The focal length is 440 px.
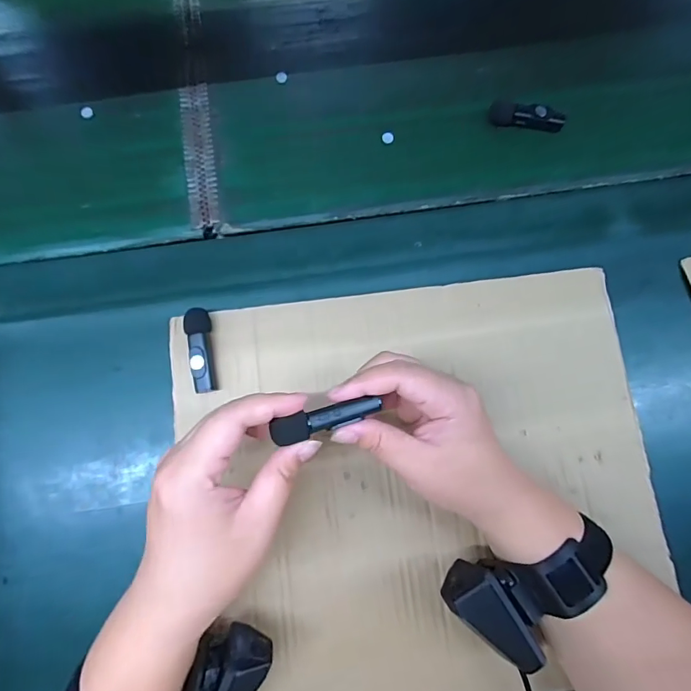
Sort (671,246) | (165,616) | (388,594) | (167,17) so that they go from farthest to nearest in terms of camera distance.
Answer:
(167,17) → (671,246) → (388,594) → (165,616)

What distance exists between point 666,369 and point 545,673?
239mm

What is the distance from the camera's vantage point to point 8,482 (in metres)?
0.333

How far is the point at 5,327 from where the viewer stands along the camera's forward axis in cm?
35.6

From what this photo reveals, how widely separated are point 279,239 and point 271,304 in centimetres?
5.9

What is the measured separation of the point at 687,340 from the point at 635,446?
98 mm

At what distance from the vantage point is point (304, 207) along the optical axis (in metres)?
0.389

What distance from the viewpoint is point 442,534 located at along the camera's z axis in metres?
0.320

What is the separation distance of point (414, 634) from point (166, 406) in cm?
24.5

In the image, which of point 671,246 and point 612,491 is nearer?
point 612,491

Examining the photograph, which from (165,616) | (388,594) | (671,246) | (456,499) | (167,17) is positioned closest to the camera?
(165,616)

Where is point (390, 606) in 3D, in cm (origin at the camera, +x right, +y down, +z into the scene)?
(3.2, 18.5, 31.4)

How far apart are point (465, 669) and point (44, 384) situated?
37.4 cm

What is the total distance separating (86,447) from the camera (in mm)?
341

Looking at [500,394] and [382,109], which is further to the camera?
[382,109]

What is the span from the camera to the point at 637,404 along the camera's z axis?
34.1cm

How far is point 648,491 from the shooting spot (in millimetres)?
327

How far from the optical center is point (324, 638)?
31.1 cm

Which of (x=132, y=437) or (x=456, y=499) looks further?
(x=132, y=437)

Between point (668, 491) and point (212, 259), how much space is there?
394 mm

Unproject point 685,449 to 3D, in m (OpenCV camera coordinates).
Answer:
(0.254, 0.078, 0.332)

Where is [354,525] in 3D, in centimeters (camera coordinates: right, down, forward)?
(0.6, 13.1, 32.3)

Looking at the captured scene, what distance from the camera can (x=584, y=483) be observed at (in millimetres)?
327
